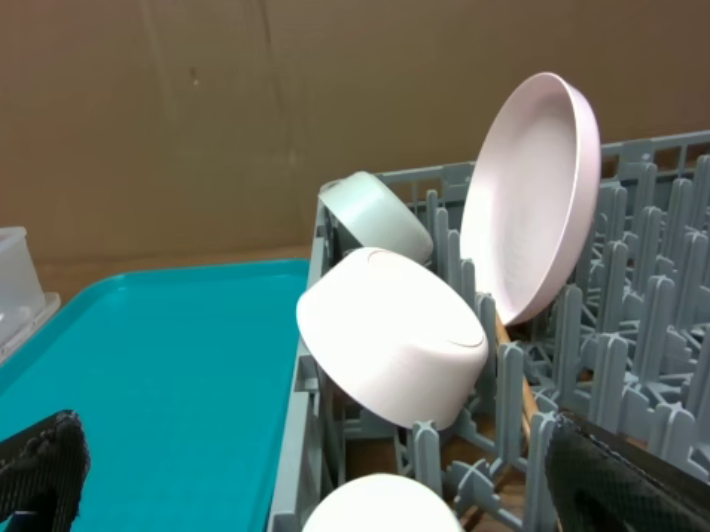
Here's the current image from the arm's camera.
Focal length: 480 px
Width-wise, the white bowl at (389,325) comes in at 4 inches.
